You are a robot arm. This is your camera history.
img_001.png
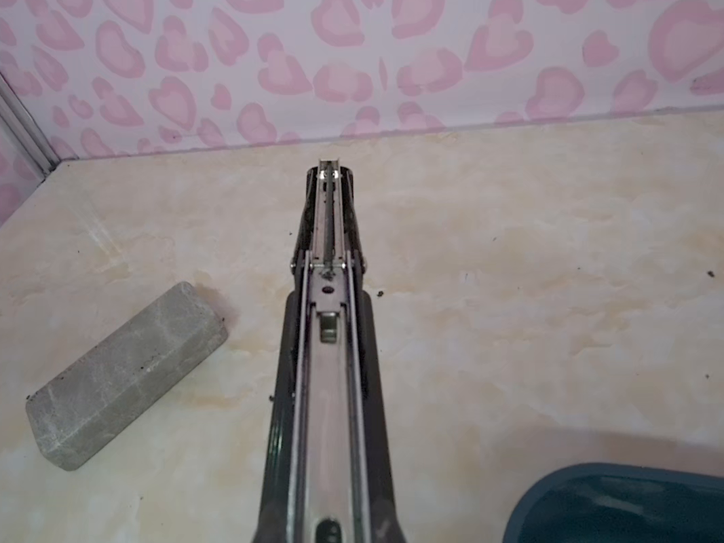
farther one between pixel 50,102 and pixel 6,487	pixel 50,102
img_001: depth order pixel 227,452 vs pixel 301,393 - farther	pixel 227,452
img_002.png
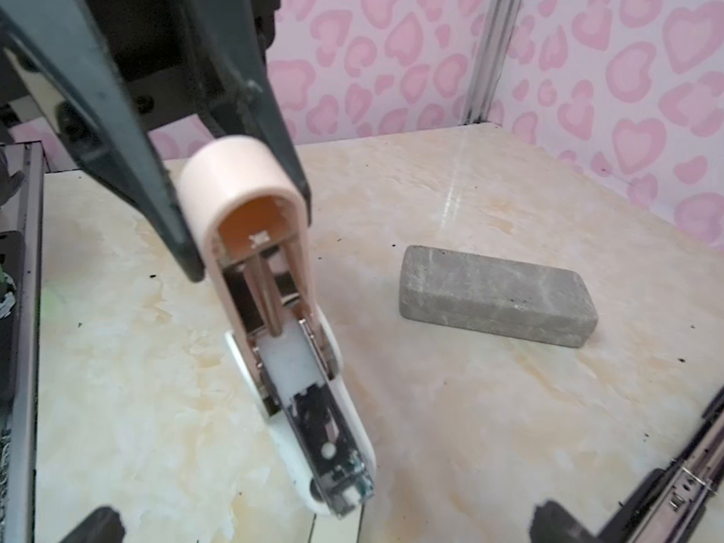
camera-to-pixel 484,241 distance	52.6 centimeters
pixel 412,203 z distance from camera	57.1 centimeters
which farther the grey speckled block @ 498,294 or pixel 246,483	the grey speckled block @ 498,294
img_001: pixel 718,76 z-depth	49.5 centimeters
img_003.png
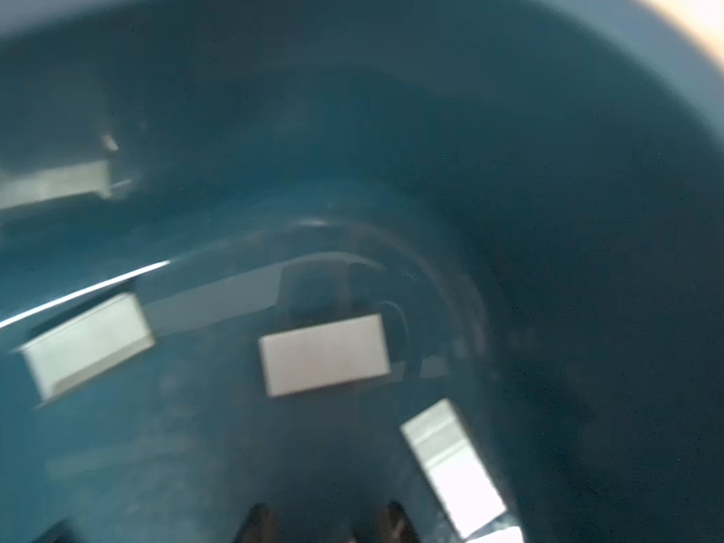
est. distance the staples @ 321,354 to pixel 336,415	1.3 centimeters
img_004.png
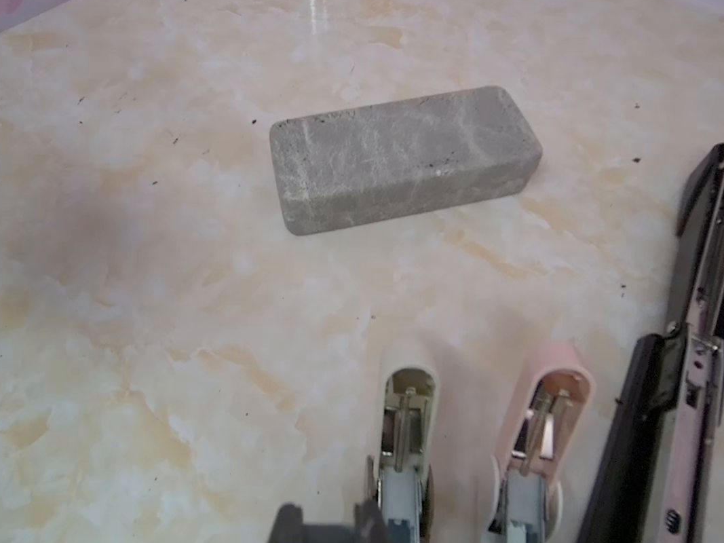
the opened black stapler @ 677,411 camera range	21.0 centimeters
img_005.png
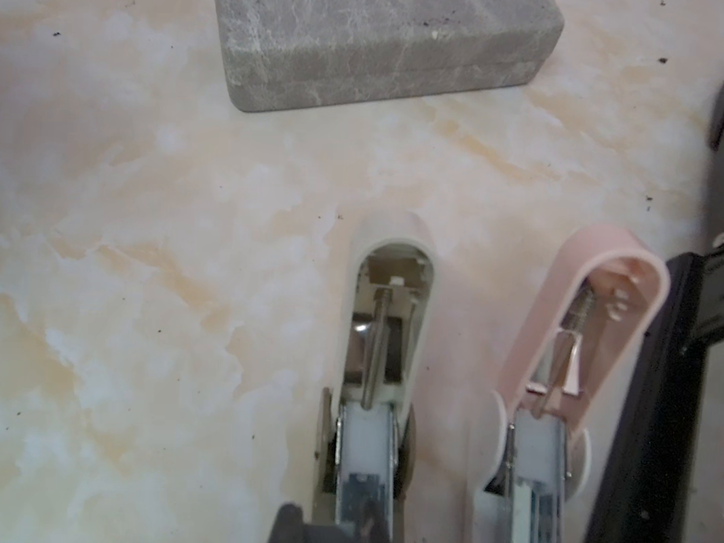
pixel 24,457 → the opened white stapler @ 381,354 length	11.6 centimeters
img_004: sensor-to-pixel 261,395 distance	23.0 centimeters
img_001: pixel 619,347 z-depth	33.5 centimeters
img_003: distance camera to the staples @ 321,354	9.9 centimeters
